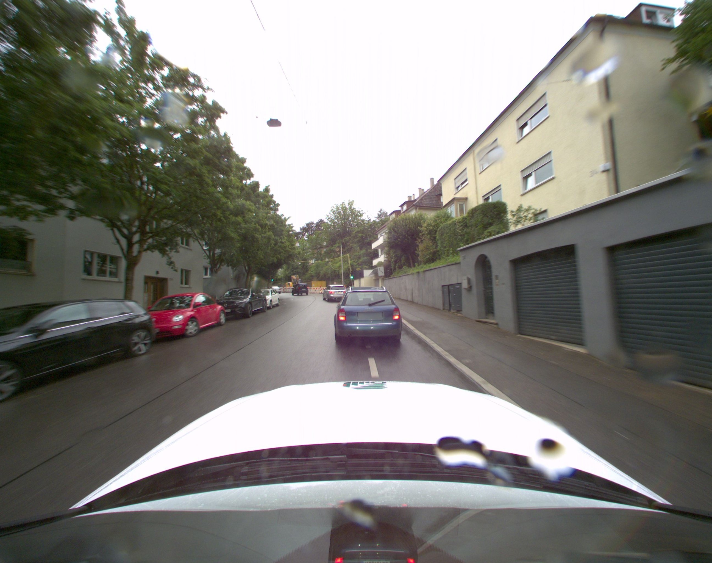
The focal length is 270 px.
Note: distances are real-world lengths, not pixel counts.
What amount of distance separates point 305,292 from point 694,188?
131ft

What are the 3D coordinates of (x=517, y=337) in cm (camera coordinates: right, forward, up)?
(384, 655, -139)

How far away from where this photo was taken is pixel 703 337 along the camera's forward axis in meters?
3.34

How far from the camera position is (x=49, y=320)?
18.4ft

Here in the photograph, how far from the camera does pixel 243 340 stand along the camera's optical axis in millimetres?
7420

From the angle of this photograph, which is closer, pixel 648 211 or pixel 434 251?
pixel 648 211

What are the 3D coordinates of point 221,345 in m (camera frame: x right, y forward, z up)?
(-3.57, 6.81, -1.67)

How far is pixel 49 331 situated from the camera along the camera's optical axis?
4.66 metres

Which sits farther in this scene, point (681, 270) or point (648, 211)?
point (648, 211)

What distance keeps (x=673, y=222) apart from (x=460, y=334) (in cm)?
454

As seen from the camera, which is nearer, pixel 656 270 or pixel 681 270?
pixel 681 270

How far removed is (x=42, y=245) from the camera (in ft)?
34.0

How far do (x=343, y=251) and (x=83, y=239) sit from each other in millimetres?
47284

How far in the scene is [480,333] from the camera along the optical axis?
285 inches

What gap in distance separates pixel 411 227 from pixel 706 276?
58.9 ft

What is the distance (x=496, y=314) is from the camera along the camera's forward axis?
7947 mm

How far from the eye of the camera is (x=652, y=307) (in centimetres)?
392

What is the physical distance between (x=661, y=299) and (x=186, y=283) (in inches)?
947

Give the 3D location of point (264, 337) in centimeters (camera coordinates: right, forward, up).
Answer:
(-273, 752, -161)

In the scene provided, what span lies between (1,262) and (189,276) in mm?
11049

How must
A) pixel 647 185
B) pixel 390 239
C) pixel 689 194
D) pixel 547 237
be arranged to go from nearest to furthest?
pixel 689 194
pixel 647 185
pixel 547 237
pixel 390 239

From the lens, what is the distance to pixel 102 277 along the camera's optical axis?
13.0m

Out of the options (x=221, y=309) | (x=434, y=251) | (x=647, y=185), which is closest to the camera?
(x=647, y=185)
